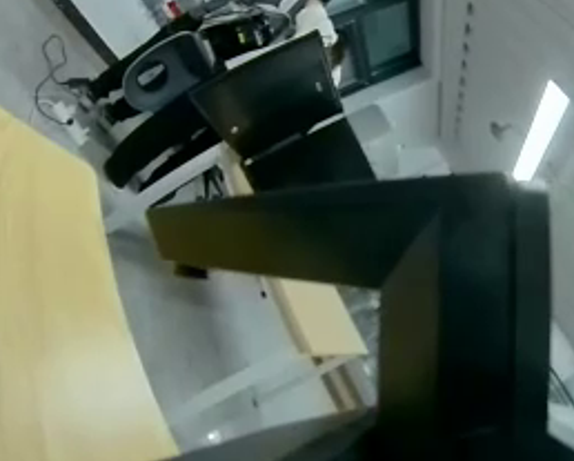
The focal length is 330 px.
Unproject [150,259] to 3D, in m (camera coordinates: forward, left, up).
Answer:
(1.838, 0.705, -0.139)

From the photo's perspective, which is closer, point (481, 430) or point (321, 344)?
point (481, 430)

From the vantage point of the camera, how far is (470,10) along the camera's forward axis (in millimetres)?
2364

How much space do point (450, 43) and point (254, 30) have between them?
85.17 inches

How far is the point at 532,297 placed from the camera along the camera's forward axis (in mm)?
53

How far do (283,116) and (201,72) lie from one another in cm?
70.9

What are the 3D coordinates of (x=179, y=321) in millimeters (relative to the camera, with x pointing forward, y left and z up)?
(1752, 550, -438)

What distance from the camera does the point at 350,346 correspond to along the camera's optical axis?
147.1cm

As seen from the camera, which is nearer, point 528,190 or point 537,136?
point 528,190

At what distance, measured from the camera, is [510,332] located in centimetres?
5.4

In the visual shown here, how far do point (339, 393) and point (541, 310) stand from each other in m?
3.241

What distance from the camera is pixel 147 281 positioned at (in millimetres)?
1715

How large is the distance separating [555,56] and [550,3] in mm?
369

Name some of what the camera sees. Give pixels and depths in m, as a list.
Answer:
- phone (472,406): 0.056 m

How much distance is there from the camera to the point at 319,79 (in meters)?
1.146

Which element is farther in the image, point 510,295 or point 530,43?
point 530,43

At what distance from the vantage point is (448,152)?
13.542ft

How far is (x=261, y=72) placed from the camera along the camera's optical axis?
1.074 m
